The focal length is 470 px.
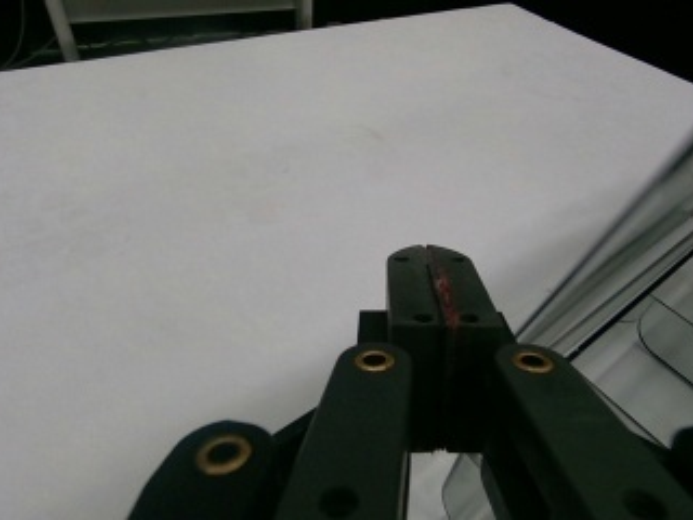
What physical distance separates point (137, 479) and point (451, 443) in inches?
4.51

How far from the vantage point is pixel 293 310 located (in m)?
0.199

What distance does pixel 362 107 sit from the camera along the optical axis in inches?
12.91

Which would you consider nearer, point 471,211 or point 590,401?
point 590,401

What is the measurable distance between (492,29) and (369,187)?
0.313 m

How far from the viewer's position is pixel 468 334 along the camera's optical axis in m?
0.075

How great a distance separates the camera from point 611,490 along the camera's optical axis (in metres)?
0.046

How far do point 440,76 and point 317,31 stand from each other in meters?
0.122

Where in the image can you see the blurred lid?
(678, 185)

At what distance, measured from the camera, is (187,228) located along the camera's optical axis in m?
0.229

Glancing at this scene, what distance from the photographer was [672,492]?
45 millimetres

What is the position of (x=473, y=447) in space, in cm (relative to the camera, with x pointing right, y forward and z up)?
(2.1, 7.8, -3.2)

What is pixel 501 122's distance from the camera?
32.9cm

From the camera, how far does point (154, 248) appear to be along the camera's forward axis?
0.219 meters

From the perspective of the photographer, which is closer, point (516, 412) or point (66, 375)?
point (516, 412)

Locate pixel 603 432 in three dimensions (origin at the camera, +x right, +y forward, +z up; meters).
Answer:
(0.030, 0.053, -0.020)

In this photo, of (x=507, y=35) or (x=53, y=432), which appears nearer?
(x=53, y=432)

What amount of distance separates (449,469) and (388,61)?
32.6 centimetres
